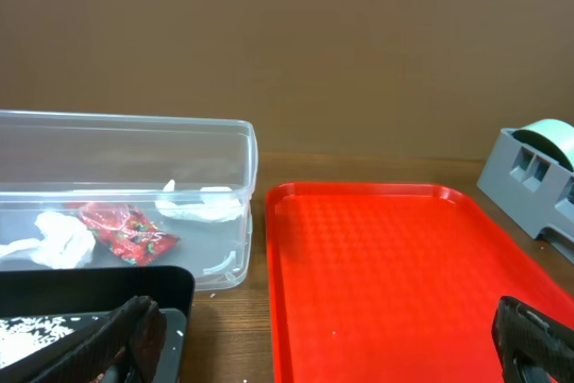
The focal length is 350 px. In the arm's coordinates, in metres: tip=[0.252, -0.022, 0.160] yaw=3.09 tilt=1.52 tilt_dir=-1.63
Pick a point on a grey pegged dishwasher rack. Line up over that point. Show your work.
Grey pegged dishwasher rack: at (556, 201)
Going straight down, the gripper lands: below the picture
Error right in the picture ≈ 0.302 m
Error up in the picture ≈ 0.305 m
Picture right, in the arm's axes = (cos(yaw), sin(yaw)) = (cos(3.09), sin(3.09)) = (-0.999, 0.052)
Picture up, in the arm's axes = (-sin(yaw), cos(yaw)) = (-0.052, -0.999)
Move = error right · picture right + error up · picture up = 0.302 · (-0.999, 0.052) + 0.305 · (-0.052, -0.999) = (-0.318, -0.289) m
Goal = tip + move = (0.252, -0.022) + (-0.318, -0.289) = (-0.066, -0.311) m
Length of the move = √((-0.318)² + (-0.289)²) = 0.430 m
Lined up already (within 0.02 m)? 0.430 ≥ 0.02, so no
